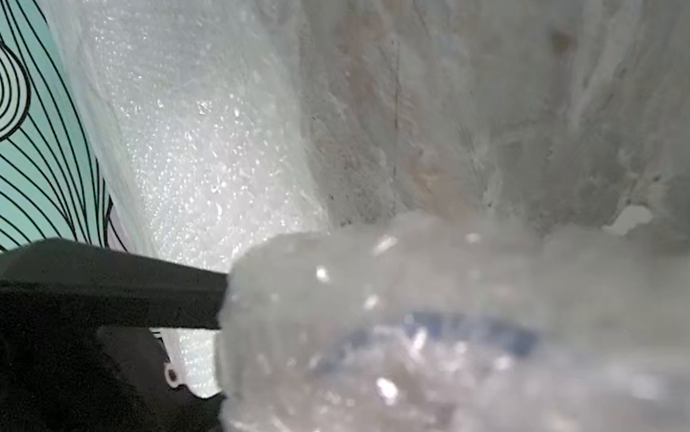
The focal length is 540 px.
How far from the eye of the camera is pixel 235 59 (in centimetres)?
22.1

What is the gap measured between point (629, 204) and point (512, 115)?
3.1 cm

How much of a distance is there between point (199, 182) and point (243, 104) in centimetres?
8.7

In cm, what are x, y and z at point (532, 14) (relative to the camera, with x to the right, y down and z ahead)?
(3.6, -3.5, 10.0)

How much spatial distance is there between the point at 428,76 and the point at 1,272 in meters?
0.10

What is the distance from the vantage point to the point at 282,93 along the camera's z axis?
0.640 feet

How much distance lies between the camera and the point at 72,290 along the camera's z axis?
13.2 cm

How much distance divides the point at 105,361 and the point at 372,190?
0.257 ft

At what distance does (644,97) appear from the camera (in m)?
0.08

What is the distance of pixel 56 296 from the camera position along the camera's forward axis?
0.13m

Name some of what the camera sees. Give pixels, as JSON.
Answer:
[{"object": "blue-rimmed bowl", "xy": [434, 327]}]

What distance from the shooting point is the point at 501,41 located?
0.11m

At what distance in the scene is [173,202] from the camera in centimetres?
35.9

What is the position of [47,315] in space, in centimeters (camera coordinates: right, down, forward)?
(-6.3, 2.2, 13.4)

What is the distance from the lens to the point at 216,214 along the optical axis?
29.5 cm
